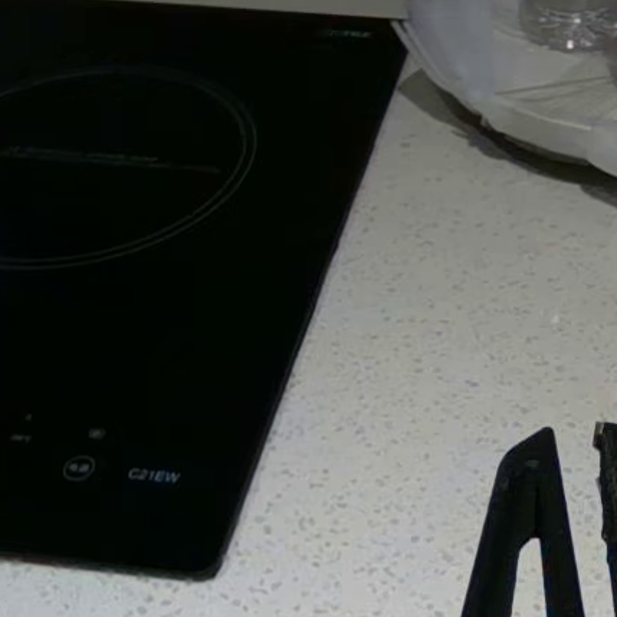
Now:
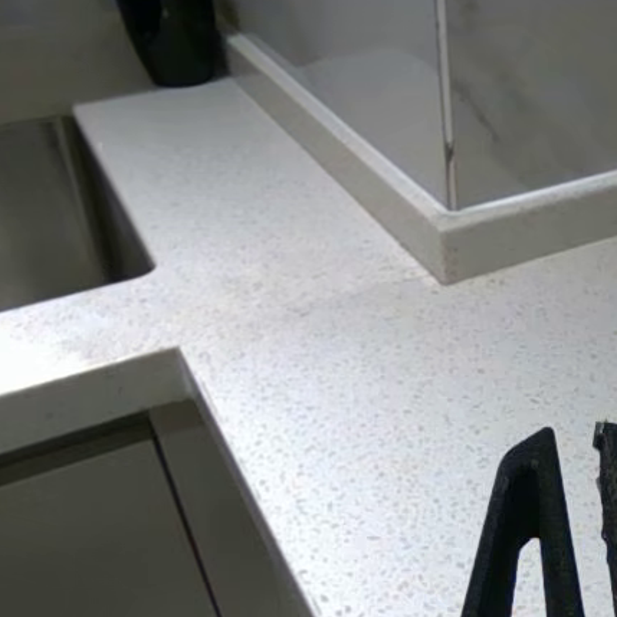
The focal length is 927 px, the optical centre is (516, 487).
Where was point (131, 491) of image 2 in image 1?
out of view
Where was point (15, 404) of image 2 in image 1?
out of view
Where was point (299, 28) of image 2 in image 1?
out of view
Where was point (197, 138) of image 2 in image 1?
out of view
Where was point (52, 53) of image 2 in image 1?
out of view
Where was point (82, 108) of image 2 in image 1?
out of view
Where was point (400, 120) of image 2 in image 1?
out of view
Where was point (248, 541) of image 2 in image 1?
out of view
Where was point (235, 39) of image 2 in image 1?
out of view
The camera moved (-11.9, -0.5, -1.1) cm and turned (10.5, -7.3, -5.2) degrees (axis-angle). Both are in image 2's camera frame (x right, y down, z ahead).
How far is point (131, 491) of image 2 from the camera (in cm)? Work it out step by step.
In image 1: out of view, so can't triangulate
Estimated depth ≈ 63.8 cm
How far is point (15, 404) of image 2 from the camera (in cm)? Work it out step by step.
In image 1: out of view, so can't triangulate
Estimated depth ≈ 54.8 cm
